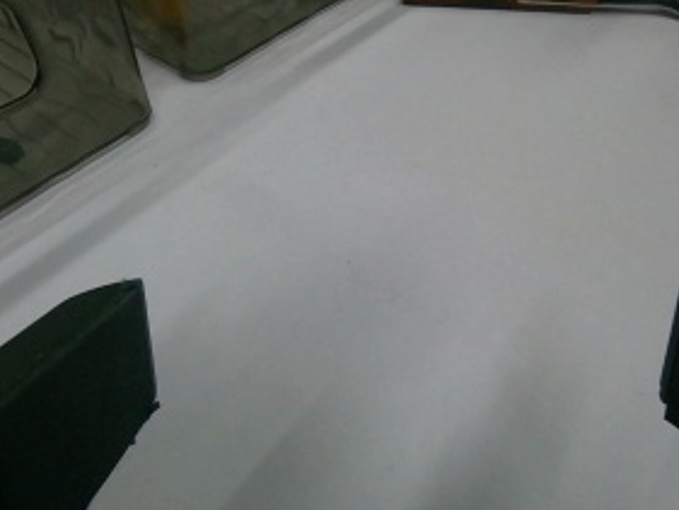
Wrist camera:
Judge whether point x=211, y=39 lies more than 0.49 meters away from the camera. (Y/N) N
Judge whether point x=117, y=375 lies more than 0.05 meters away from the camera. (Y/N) Y
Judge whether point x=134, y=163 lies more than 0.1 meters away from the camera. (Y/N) Y
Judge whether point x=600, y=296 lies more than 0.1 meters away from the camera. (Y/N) Y
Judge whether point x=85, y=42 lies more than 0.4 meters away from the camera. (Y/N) N
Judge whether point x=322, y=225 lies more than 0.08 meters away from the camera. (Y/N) Y
